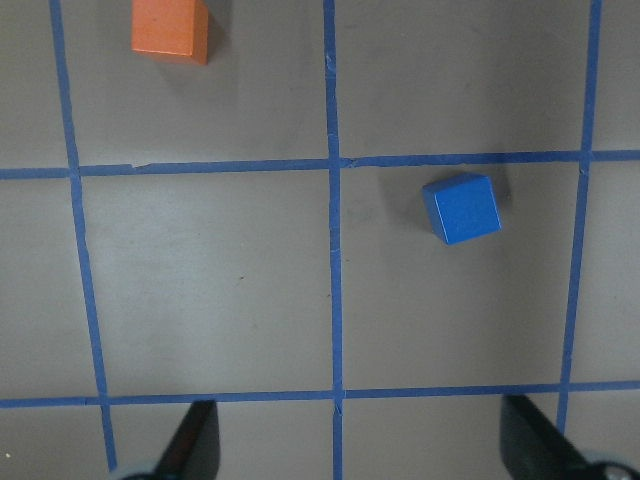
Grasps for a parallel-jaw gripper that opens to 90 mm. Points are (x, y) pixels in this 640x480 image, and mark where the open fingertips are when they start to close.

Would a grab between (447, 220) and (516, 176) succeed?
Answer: No

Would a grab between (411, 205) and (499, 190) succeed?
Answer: Yes

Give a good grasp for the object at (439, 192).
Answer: [[419, 217], [495, 195]]

